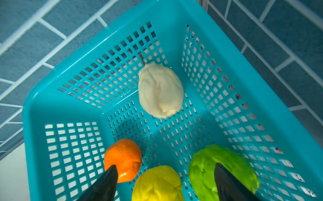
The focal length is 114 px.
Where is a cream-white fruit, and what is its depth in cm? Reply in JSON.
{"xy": [160, 90], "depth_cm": 16.5}
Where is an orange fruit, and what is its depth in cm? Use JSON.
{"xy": [124, 158], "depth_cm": 17.1}
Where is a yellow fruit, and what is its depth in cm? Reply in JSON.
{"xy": [157, 183], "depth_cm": 13.7}
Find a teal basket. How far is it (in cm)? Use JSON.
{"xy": [73, 57], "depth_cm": 15.2}
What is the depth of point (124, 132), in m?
0.23
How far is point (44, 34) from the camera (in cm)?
16.9
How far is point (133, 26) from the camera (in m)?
0.15
